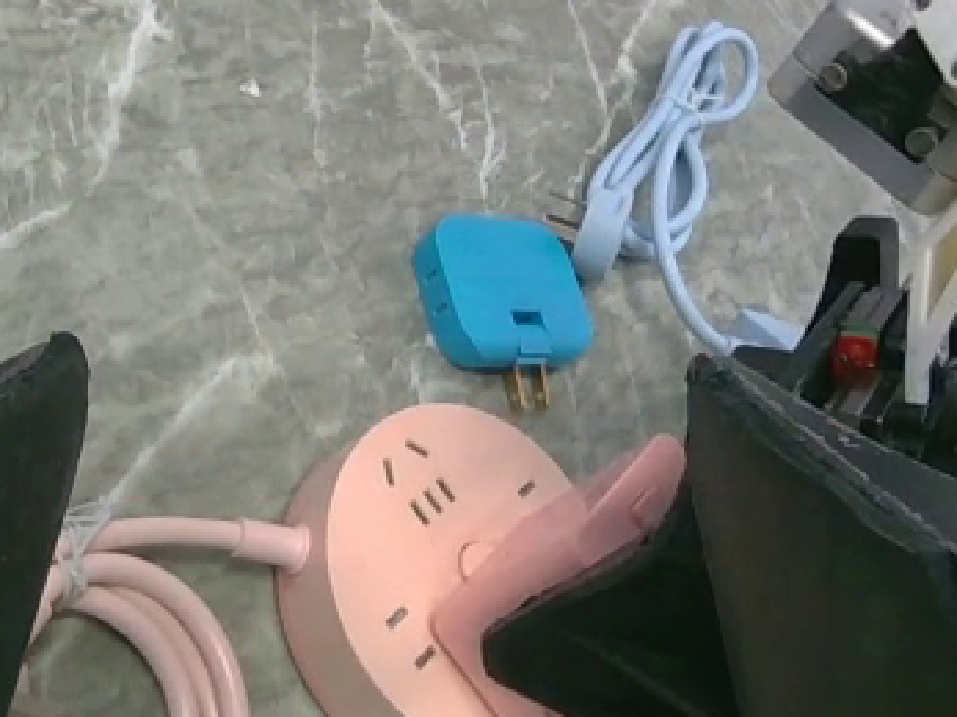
A curtain is raised over the photo from its bottom edge. Which of the round pink socket hub or the plug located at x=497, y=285 gets covered first?

the round pink socket hub

Starting a slow upward pan at the bottom of the picture, which would a viewer see before the other: the round pink socket hub or the plug?

the round pink socket hub

